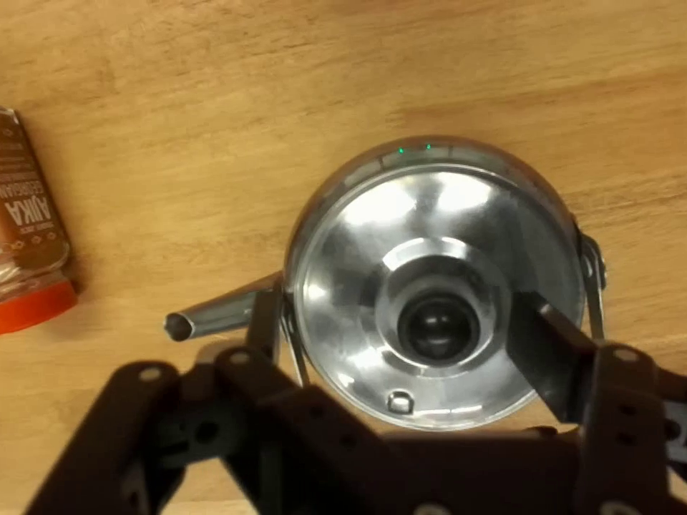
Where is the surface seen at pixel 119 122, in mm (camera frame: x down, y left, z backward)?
(-68, 112, -256)

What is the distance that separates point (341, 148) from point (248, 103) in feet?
0.162

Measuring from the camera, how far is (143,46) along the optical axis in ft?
0.809

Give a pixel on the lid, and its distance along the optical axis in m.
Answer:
(363, 237), 0.168 m

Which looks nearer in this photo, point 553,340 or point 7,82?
point 553,340

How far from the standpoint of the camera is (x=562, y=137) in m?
0.239

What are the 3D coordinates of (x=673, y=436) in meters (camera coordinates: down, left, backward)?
(0.038, -0.070, -0.116)

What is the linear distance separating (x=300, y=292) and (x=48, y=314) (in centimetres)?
14.8

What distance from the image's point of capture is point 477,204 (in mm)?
165

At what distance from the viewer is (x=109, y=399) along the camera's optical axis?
0.324 feet

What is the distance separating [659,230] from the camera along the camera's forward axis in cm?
24.3

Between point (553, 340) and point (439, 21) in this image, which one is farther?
point (439, 21)

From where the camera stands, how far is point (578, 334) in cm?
13.8

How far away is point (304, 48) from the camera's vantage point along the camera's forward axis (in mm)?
240

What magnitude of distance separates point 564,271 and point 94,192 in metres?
0.223

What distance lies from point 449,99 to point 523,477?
0.610 feet

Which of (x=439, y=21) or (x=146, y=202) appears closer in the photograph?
(x=439, y=21)

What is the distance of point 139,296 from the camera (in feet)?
0.905
